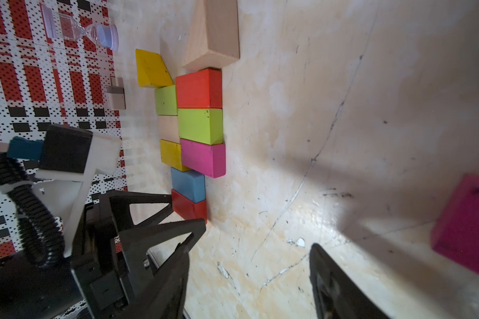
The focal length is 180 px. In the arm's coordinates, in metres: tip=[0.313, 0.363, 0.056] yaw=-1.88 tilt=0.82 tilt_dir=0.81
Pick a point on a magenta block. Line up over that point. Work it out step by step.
Magenta block: at (204, 158)
Spot straight below the gripper: (291, 226)
Error right in the picture: about -0.084 m
Error up in the picture: about 0.038 m
Picture right, in the arm's axes = (cos(yaw), sin(yaw)) = (cos(-1.88), sin(-1.88)) = (-0.304, -0.953)
Picture up, in the arm's axes = (-sin(yaw), cos(yaw)) = (0.953, -0.304)
Move = error right * picture right + error up * picture up = -0.084 * (-0.304, -0.953) + 0.038 * (0.953, -0.304) = (0.062, 0.069) m
Goal = tip + move = (0.313, 0.363) + (0.062, 0.069) = (0.375, 0.432) m
Distance to move = sqrt(0.062^2 + 0.069^2) = 0.093 m
Already lined up (within 0.02 m)? 0.093 >= 0.02, so no
